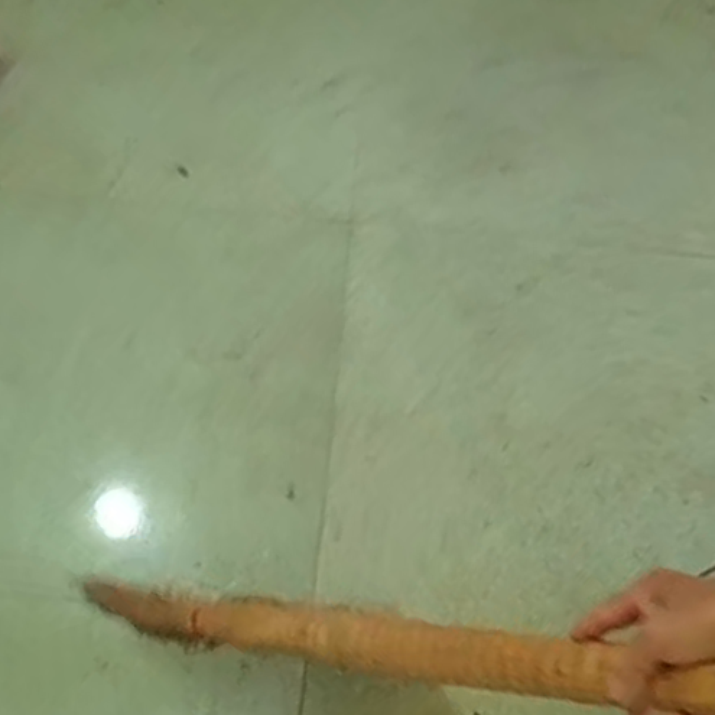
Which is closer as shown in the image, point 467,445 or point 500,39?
point 467,445

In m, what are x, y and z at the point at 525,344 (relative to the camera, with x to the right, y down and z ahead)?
(0.245, -0.015, 1.347)

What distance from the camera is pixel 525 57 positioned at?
1599mm

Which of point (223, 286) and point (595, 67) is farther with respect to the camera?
point (595, 67)

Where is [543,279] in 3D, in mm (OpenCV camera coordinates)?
(276, -109, 1377)

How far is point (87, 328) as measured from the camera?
1.34 meters

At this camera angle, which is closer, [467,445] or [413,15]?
[467,445]

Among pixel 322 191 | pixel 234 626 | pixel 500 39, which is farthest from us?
pixel 500 39

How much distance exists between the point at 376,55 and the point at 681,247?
585 millimetres

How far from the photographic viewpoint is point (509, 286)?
1369 millimetres

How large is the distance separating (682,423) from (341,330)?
508 mm

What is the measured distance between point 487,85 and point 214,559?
890 mm

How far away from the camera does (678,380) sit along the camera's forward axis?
52.48 inches

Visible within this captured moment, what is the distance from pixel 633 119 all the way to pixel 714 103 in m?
0.13

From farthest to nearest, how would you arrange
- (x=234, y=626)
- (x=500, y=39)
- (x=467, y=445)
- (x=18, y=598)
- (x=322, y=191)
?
(x=500, y=39)
(x=322, y=191)
(x=467, y=445)
(x=18, y=598)
(x=234, y=626)

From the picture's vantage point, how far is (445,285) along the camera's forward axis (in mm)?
1365

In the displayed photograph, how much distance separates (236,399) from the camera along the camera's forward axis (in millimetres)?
1258

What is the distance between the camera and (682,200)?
148.9 cm

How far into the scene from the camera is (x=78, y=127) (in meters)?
1.50

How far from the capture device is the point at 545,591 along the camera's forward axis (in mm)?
1191

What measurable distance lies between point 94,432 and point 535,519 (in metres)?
0.62

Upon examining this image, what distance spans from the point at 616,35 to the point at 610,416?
66.7 centimetres

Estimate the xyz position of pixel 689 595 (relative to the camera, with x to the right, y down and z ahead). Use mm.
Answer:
(179, 127, 472)
